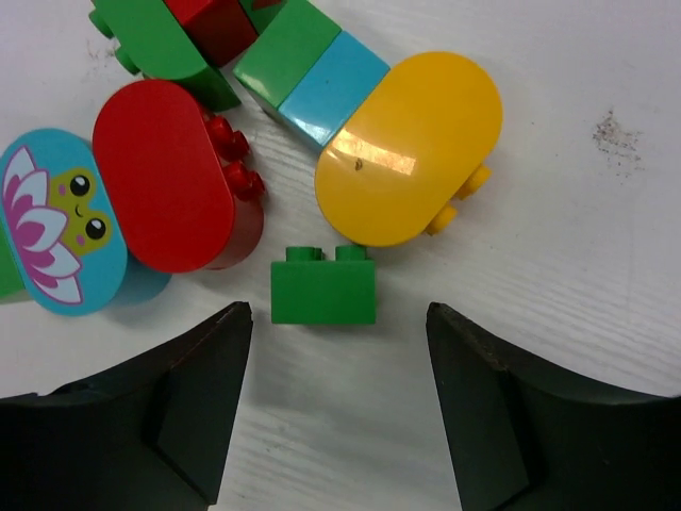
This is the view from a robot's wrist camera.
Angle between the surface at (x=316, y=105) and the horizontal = 1°
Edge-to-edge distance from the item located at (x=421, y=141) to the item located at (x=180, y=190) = 1 inch
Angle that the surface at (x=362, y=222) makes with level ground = 3°
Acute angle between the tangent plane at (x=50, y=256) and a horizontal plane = 1°
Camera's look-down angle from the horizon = 84°
